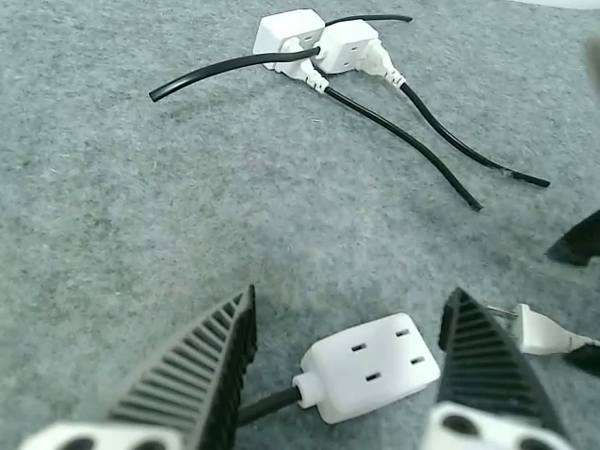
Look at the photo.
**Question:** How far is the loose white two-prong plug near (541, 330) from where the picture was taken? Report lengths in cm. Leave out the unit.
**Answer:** 21.0

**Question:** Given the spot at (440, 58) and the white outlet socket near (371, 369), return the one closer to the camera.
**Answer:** white outlet socket near (371, 369)

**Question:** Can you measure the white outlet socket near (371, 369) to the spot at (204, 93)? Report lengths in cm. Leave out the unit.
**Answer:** 19.4

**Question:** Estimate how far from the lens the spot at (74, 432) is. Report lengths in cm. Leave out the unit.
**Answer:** 7.0

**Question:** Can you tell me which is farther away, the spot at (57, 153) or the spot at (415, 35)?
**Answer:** spot at (415, 35)

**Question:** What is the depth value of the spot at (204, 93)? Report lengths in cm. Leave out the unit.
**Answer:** 26.8

